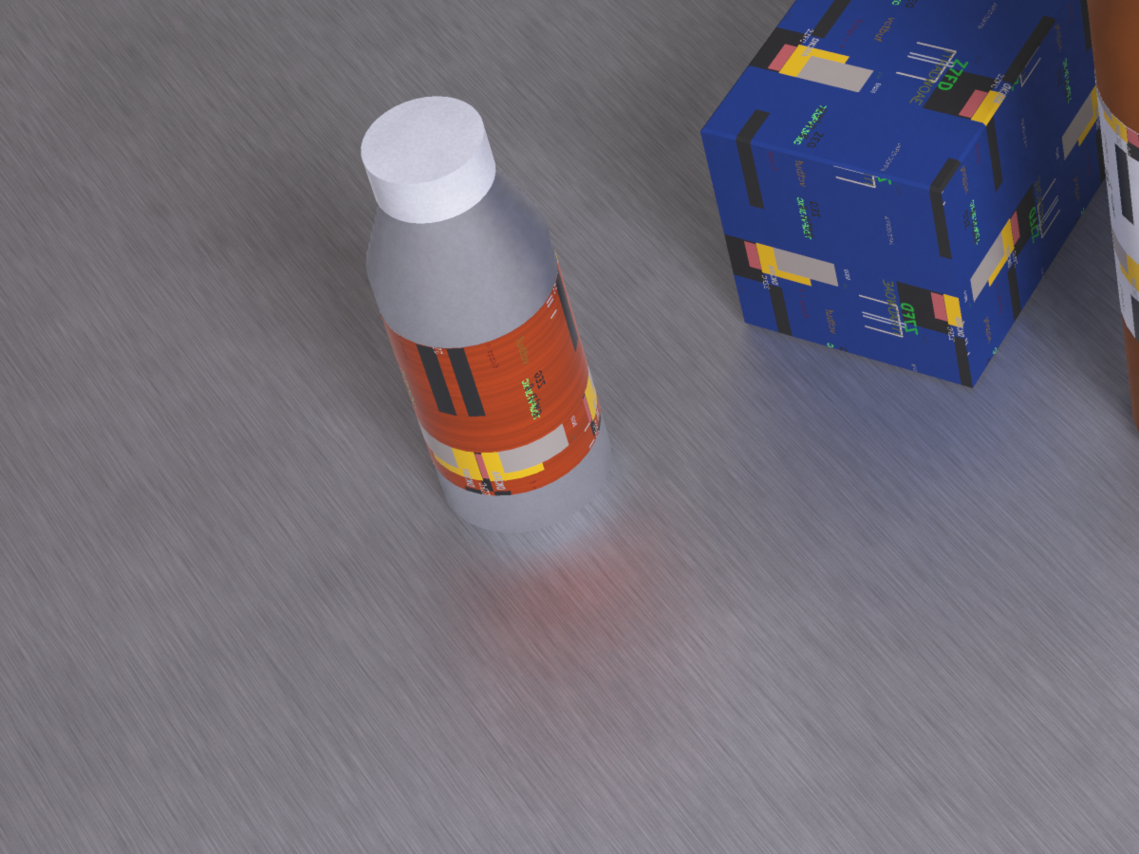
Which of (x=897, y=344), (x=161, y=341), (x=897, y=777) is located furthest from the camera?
(x=161, y=341)

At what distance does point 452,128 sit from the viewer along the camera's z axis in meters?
0.772

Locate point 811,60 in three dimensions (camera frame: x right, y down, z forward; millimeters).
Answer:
(62, -94, 832)

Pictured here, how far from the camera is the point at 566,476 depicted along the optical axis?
0.833 meters

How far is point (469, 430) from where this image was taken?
0.815 metres

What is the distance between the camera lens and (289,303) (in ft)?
3.009

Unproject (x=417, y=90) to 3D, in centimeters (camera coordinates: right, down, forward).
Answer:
(-4.5, -10.0, 96.7)

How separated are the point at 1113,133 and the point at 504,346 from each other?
157 millimetres

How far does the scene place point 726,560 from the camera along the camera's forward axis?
0.823 metres

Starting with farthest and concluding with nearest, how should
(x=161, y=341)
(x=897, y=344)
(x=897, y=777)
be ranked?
(x=161, y=341) > (x=897, y=344) > (x=897, y=777)

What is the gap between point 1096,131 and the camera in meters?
0.870

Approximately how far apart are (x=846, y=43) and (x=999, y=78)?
0.142 feet

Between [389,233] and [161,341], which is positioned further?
[161,341]

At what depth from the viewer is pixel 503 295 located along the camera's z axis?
2.569ft

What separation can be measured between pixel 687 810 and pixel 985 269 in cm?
16.3

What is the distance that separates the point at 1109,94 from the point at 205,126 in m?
0.335

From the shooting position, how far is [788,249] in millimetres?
841

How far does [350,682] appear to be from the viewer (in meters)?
0.821

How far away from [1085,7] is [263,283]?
0.805 feet

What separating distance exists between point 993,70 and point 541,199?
0.524ft

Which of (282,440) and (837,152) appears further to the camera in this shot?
(282,440)

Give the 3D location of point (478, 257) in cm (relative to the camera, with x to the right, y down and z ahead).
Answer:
(-2.2, -4.0, 77.8)
